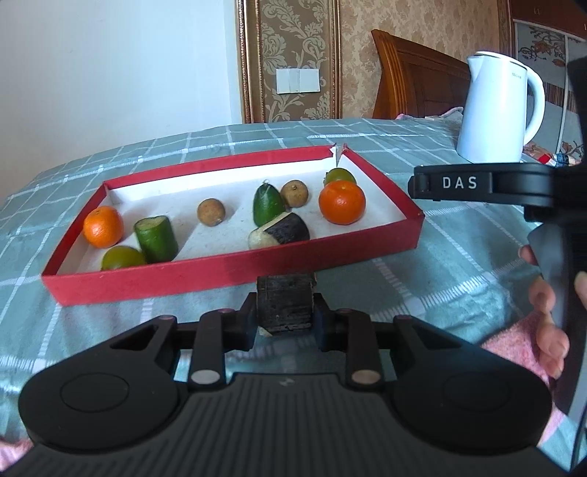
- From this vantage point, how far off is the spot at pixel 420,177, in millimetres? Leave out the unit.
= 141
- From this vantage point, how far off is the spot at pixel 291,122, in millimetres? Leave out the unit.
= 633
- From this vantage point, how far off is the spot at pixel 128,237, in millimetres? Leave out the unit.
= 239
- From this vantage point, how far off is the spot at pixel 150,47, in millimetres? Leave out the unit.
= 625
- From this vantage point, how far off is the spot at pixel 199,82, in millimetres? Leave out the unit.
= 764
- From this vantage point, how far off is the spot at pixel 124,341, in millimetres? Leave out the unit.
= 74
